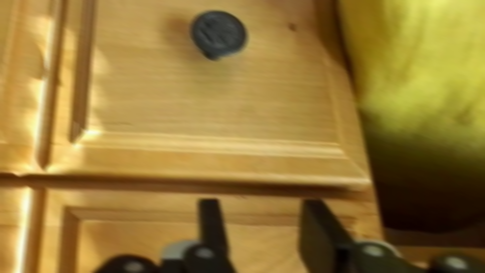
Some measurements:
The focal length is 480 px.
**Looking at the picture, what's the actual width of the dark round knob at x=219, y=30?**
Around 3.0 cm.

